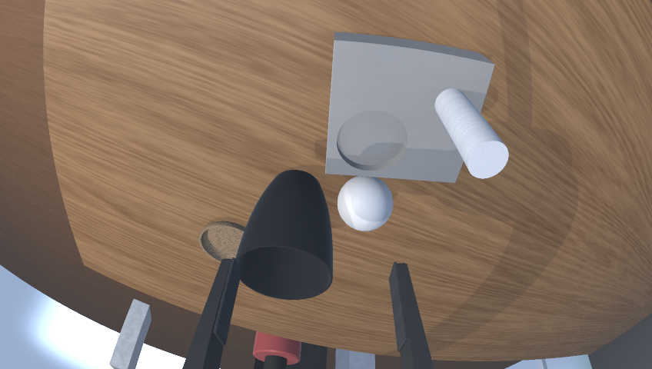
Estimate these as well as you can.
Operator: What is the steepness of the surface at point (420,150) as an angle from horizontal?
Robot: 0°
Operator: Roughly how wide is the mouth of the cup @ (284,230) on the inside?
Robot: 6.2 centimetres
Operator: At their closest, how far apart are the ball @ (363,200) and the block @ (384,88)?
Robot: 0.7 centimetres
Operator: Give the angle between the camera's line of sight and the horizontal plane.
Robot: 50°
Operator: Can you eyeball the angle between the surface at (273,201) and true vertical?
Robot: 6°
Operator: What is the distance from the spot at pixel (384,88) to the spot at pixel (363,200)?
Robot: 8.0 centimetres
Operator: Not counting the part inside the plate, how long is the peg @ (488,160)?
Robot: 5.9 centimetres
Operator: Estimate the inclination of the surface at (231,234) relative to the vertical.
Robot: 90°
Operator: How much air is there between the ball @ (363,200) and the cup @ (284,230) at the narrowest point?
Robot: 0.7 centimetres
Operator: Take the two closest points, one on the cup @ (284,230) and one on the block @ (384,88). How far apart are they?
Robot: 1.7 centimetres
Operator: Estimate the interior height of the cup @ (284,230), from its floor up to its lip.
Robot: 7.6 centimetres
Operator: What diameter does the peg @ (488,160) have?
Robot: 2.1 centimetres
